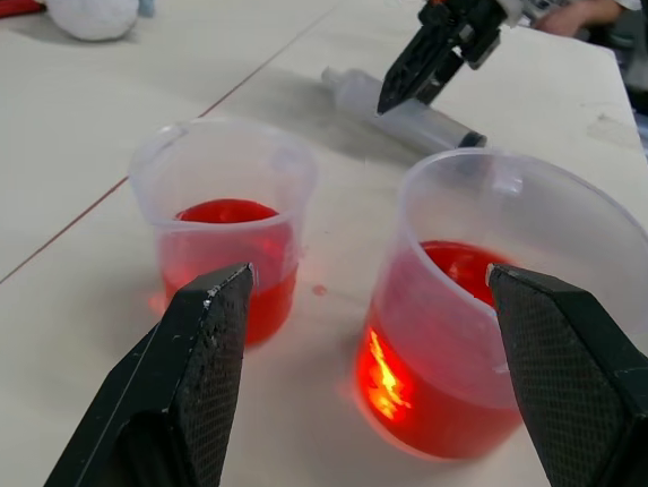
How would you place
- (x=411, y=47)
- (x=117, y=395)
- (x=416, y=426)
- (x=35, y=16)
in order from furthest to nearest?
(x=35, y=16) > (x=411, y=47) > (x=416, y=426) > (x=117, y=395)

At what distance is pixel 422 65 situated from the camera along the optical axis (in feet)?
1.069

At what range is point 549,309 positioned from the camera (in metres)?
0.075

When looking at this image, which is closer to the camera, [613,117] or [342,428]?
[342,428]

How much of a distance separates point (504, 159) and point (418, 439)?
124 millimetres

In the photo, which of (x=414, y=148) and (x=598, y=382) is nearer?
(x=598, y=382)

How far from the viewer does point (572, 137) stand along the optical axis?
43.6 centimetres

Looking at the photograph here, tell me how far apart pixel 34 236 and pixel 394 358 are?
213 mm

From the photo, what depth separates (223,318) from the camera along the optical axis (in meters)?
0.079

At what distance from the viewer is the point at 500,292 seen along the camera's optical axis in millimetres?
95

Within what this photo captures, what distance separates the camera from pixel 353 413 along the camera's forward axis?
20.6cm

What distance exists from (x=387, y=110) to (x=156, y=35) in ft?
0.870

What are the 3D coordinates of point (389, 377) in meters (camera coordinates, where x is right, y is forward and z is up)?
(0.026, 0.175, -0.053)

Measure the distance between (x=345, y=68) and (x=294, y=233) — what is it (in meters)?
0.307

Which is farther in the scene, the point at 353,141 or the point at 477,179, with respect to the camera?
the point at 353,141

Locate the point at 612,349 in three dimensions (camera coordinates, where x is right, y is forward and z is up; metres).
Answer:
(0.042, 0.064, -0.015)

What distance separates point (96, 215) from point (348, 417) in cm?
18.8

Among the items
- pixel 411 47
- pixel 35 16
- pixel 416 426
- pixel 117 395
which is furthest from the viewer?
pixel 35 16

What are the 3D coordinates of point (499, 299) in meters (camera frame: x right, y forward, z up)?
(0.038, 0.096, -0.012)

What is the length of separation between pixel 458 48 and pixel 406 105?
5.6 cm

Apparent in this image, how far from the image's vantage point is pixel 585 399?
6.4 cm

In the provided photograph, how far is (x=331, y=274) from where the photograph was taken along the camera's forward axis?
26.0cm

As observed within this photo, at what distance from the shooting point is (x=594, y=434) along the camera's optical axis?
2.46 inches
